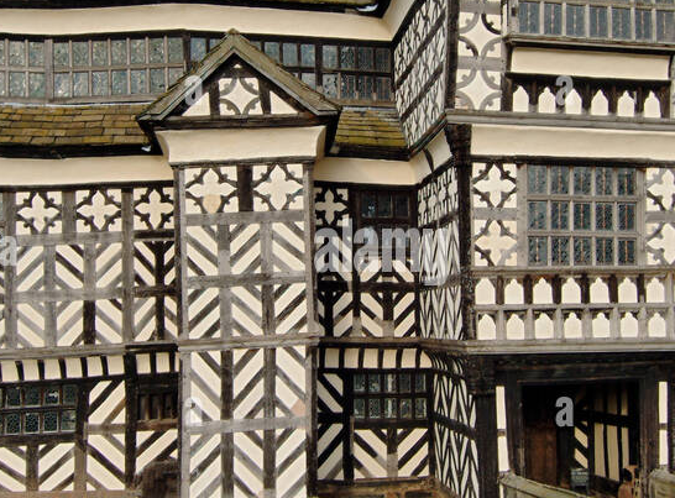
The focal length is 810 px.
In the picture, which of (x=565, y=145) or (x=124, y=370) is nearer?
(x=565, y=145)

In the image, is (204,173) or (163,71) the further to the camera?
(163,71)

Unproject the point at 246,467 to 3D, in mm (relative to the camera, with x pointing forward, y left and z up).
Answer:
(12258, 1371, -3346)

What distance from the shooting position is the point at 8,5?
15718mm

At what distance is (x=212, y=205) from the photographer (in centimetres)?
1280

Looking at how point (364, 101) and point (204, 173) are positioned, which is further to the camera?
point (364, 101)

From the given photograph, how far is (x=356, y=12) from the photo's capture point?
16118 millimetres

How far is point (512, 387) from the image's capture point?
12.2 metres

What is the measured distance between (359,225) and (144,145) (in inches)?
158

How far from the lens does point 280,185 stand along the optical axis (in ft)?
42.0

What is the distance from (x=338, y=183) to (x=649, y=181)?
5351 mm

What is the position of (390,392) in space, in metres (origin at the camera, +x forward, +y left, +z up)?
(15.16, -1.01, -2.72)

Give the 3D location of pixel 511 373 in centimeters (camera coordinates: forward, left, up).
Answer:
(1202, -263, -189)

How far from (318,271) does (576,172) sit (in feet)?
15.8

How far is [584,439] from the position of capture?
15655 mm

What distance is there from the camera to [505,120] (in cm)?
1194

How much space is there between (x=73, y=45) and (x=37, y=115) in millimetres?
1613

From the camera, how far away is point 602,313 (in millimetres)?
12094

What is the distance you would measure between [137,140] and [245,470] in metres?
6.07

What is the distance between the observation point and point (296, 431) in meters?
12.3

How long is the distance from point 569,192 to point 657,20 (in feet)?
9.54
